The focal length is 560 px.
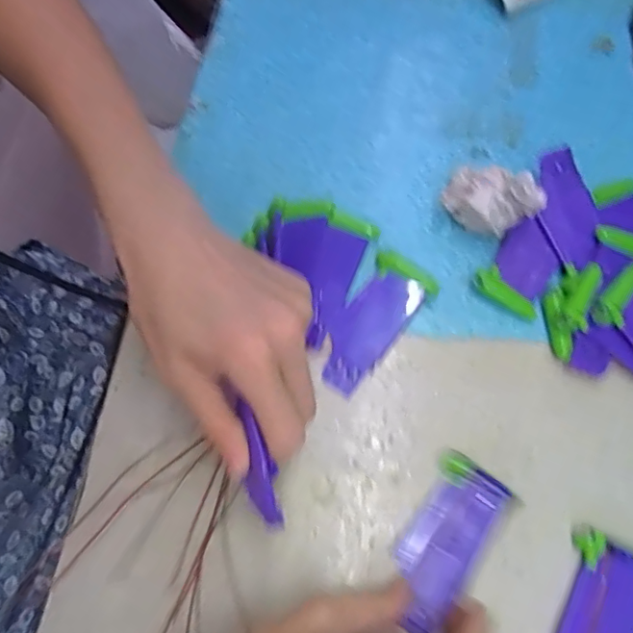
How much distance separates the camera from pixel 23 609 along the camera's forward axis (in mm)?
412

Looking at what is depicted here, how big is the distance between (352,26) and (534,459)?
336mm

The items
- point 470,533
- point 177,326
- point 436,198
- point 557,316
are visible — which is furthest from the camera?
point 436,198

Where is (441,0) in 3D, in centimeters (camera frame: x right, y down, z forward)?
(9.6, -24.3, 42.6)

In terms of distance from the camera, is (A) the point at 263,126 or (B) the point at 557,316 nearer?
(B) the point at 557,316

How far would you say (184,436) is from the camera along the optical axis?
12.33 inches

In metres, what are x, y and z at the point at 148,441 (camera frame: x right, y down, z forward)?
(-0.095, 0.070, 0.313)

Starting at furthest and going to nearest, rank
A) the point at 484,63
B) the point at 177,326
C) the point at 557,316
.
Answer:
the point at 484,63
the point at 557,316
the point at 177,326

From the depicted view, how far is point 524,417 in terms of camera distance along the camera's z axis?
315 mm

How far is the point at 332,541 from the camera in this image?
29.9 centimetres

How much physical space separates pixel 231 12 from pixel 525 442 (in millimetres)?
373

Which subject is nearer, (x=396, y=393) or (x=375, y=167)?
(x=396, y=393)

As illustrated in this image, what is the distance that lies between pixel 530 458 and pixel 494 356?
6.1cm

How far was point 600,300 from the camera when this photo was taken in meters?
0.310

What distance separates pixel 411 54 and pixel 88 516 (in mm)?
377

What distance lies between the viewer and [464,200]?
1.105 ft

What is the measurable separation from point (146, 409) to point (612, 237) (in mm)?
295

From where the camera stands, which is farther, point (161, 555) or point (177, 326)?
point (161, 555)

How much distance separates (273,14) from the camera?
16.93 inches

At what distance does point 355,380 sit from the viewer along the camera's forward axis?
32.7 centimetres

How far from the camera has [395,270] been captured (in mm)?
344

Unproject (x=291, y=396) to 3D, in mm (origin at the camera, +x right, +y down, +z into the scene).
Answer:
(-11, 36, 248)

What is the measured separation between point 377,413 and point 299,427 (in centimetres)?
8.3
